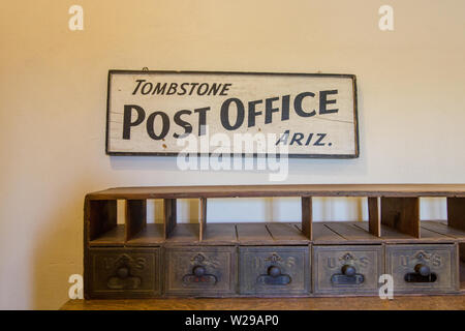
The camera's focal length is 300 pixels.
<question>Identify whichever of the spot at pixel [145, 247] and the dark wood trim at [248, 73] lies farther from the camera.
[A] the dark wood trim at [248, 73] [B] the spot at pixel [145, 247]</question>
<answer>A</answer>
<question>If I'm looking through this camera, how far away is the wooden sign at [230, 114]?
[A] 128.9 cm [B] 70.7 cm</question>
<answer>B</answer>
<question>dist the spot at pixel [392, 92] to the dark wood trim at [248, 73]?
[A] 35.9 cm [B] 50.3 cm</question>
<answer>A</answer>
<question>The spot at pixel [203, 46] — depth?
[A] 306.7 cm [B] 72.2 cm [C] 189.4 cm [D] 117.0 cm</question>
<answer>B</answer>
